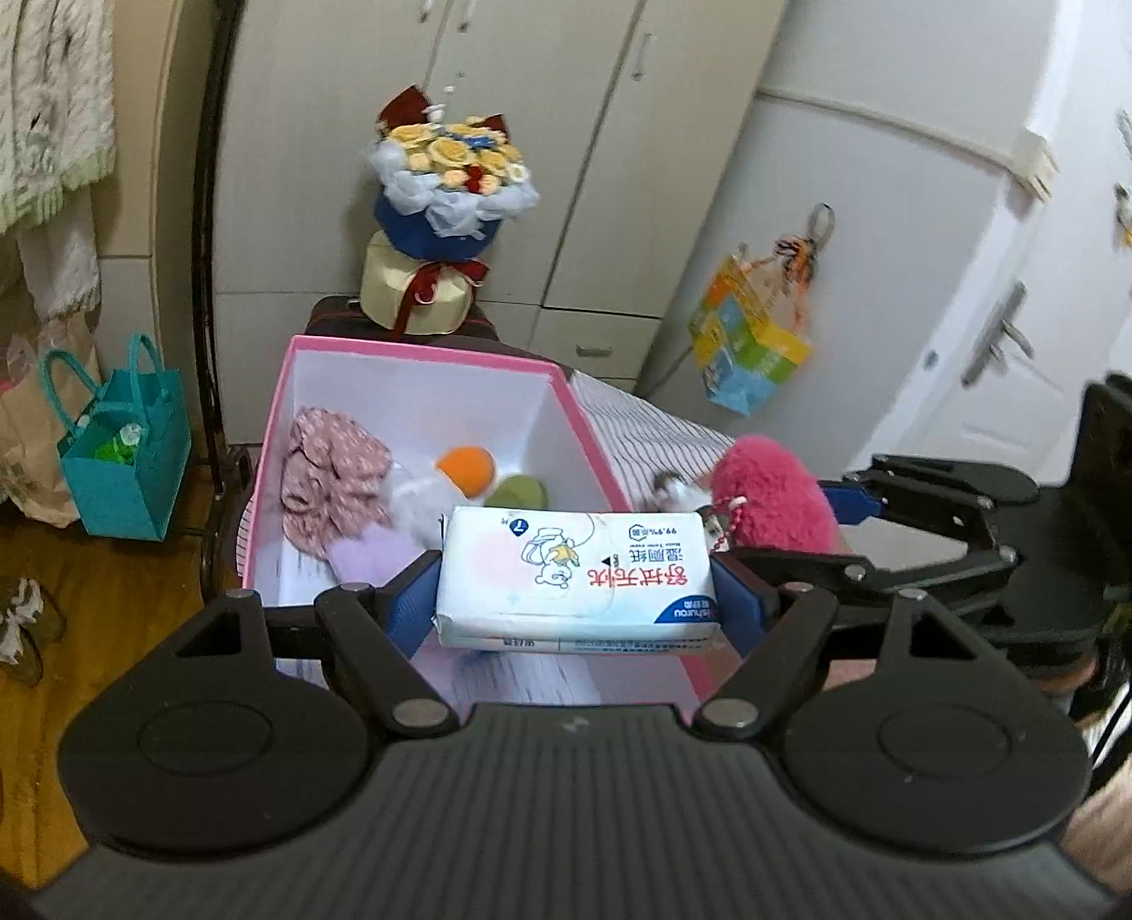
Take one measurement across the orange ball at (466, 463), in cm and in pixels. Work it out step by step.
Actual size ≈ 4.0 cm
Edge pixels: (452, 449), (489, 486)
Size in pixels = √((489 − 452)² + (486 − 449)²) = 52 px
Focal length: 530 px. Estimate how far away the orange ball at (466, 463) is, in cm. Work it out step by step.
Depth = focal length × actual size ÷ size in pixels = 530 × 4.0 ÷ 52 = 40.8 cm
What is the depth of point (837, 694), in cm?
6.1
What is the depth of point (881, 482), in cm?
20.6
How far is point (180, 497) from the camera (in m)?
0.94
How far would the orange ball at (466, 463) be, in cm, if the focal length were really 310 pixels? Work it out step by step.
Depth = focal length × actual size ÷ size in pixels = 310 × 4.0 ÷ 52 = 23.8 cm
